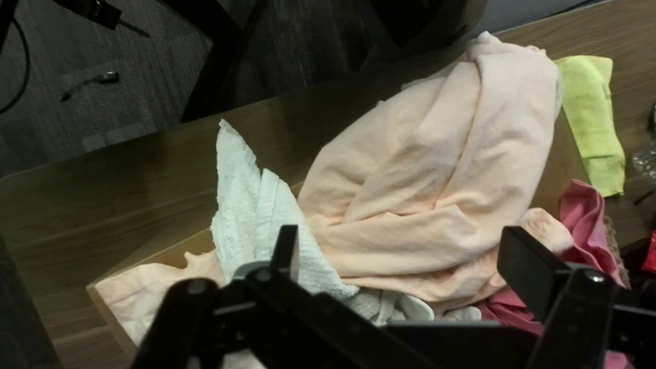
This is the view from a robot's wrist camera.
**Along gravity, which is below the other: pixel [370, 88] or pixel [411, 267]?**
Pixel [370, 88] is lower.

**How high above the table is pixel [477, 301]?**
Its height is 11.4 inches.

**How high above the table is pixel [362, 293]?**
It's 11.9 inches up.

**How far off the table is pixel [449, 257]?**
It's 12.4 inches up.

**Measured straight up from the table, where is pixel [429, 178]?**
Its height is 11.9 inches.

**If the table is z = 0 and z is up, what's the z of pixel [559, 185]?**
Its height is 10.6 inches.

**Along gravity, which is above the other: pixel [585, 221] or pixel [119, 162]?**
It's pixel [585, 221].

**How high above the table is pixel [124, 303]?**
Its height is 11.0 inches.

